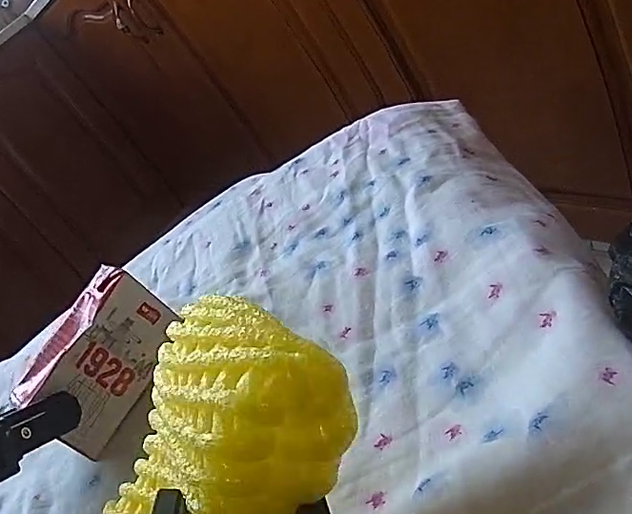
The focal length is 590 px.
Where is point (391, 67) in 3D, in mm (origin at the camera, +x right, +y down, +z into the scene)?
(106, -258, 766)

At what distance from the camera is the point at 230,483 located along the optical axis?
0.334ft

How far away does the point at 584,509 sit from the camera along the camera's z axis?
0.121 meters

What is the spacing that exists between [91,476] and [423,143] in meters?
0.228

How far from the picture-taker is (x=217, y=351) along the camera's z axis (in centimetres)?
11.9

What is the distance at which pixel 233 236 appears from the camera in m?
0.328

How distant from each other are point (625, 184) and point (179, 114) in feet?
2.936

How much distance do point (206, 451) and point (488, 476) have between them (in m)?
0.079

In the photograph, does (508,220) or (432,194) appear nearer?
(508,220)

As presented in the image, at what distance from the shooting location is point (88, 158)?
4.585 feet

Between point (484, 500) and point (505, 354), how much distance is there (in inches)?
1.88

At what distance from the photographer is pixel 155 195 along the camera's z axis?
1.517 meters

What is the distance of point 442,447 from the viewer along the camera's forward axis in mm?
159

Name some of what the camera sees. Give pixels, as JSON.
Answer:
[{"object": "yellow foam fruit net", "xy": [245, 424]}]

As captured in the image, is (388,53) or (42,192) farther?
(42,192)

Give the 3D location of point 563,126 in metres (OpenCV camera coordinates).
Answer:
(0.298, -0.164, 0.652)

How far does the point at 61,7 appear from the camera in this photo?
1.134 meters

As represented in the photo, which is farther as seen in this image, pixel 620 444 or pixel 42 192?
pixel 42 192
